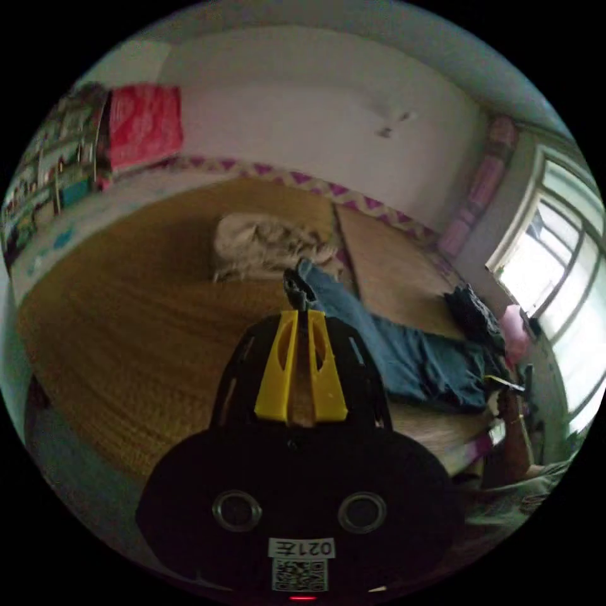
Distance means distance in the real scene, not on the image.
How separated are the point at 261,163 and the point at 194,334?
2377mm

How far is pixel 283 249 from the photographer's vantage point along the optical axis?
710 millimetres

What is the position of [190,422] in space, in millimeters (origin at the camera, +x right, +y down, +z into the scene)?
(-229, 223, 263)

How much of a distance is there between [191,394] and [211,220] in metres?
0.857

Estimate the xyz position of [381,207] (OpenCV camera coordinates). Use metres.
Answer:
(1.039, -1.403, 2.120)

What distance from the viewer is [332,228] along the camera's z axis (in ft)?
3.963

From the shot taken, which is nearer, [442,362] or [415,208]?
[442,362]

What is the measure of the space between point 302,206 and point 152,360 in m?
1.526

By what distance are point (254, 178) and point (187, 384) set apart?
2.319 meters

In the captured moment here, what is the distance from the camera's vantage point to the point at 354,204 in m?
2.132

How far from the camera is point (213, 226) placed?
0.674 metres

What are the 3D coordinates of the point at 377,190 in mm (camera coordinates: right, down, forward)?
(938, -1573, 1964)

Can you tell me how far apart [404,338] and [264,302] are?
1.835 ft

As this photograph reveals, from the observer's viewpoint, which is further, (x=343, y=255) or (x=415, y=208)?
(x=415, y=208)

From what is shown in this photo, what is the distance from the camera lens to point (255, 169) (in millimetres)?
1830

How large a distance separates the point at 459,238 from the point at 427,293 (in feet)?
5.866

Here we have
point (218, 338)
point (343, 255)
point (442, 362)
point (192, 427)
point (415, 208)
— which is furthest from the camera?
point (415, 208)

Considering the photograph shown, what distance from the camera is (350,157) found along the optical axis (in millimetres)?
1701

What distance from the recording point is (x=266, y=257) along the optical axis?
23.48 inches

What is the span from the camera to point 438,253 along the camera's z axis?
221.9 centimetres

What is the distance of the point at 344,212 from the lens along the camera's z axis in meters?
1.787

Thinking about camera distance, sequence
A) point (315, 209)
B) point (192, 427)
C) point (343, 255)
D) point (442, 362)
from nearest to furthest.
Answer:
point (192, 427), point (442, 362), point (343, 255), point (315, 209)
